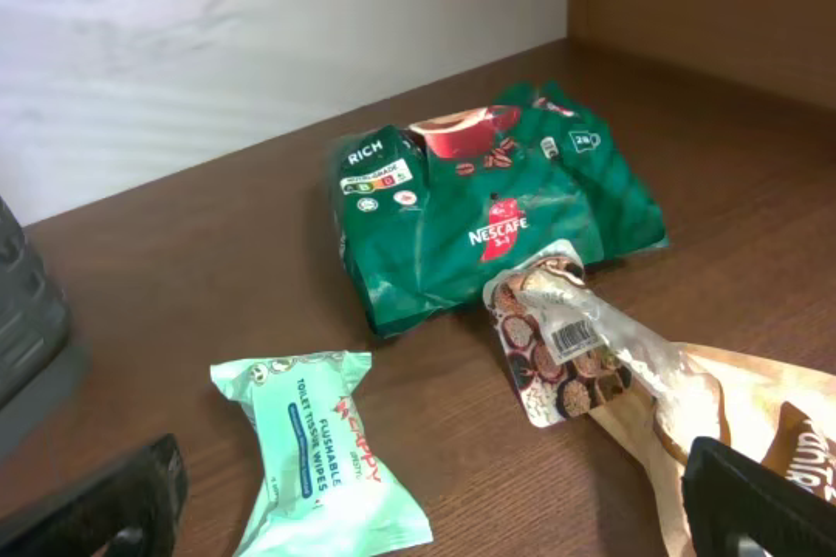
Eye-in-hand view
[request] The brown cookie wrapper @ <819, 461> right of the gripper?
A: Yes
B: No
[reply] A
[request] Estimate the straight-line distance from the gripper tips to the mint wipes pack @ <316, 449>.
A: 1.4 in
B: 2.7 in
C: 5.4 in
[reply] C
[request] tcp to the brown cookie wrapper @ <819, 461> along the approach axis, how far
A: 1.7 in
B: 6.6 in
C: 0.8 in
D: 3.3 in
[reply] D
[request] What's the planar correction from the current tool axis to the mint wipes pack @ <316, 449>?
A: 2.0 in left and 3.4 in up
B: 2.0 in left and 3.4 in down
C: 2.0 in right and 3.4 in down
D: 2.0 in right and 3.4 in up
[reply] B
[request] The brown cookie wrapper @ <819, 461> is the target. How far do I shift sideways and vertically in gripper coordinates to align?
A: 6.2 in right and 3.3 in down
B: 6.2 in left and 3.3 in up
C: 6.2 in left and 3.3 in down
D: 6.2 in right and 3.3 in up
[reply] A
